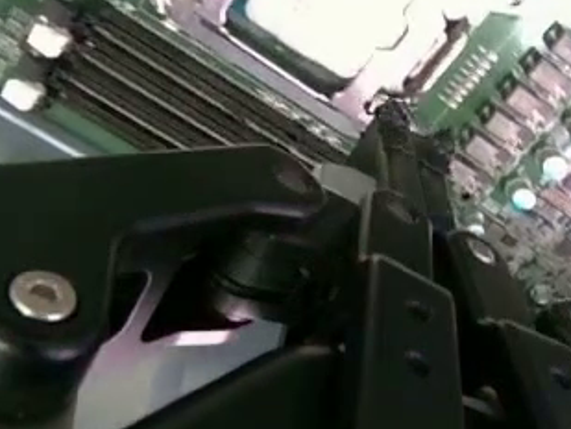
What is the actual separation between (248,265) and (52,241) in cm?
3.4

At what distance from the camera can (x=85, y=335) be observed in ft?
0.235

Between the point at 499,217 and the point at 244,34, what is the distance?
107 mm

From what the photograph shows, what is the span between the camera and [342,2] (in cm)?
20.8

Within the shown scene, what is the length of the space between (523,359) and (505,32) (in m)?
0.149

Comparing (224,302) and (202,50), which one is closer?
(224,302)

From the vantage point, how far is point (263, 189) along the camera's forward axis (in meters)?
0.108

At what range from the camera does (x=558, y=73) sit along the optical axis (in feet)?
0.705

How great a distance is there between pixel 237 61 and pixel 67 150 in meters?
0.064

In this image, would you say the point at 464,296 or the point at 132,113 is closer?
the point at 464,296

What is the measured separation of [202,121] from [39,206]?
0.521 feet

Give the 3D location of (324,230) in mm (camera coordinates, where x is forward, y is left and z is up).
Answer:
(114, -6, -2)

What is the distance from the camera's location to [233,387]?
0.079 m

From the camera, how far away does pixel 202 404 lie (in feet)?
0.246

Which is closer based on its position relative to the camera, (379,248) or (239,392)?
(239,392)

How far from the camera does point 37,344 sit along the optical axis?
0.068 m

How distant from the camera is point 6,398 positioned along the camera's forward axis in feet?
0.233

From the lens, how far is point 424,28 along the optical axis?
0.211 metres

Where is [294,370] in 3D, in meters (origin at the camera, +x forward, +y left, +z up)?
(0.084, -0.001, -0.018)

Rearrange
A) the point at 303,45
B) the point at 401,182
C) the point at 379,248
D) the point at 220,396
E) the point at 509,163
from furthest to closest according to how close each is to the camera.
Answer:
the point at 509,163
the point at 303,45
the point at 401,182
the point at 379,248
the point at 220,396

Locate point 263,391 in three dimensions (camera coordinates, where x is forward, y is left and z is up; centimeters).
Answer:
(7.9, 0.2, -1.9)

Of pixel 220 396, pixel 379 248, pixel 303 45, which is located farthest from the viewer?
pixel 303 45

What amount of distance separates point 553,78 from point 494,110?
0.020 meters
